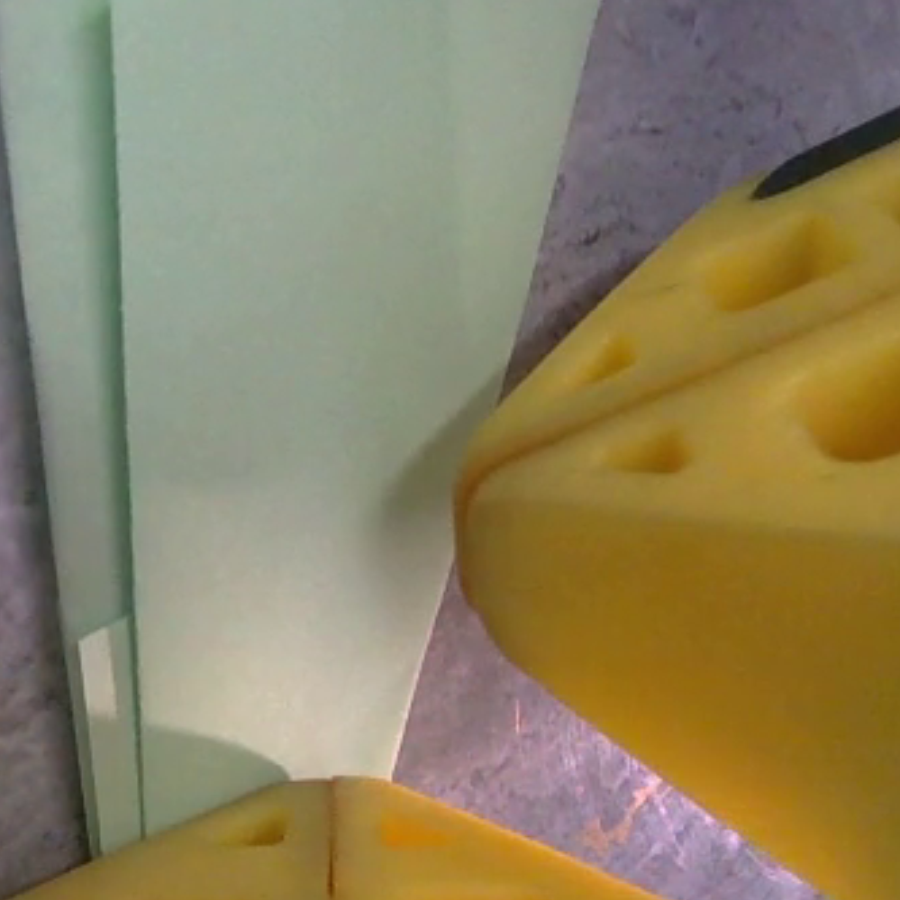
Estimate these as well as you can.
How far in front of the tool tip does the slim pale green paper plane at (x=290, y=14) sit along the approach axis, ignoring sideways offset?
1.2 centimetres.

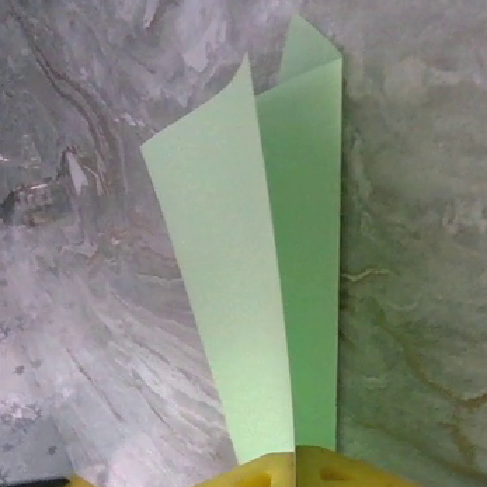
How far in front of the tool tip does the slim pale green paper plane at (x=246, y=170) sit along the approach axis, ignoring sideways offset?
4.6 centimetres.

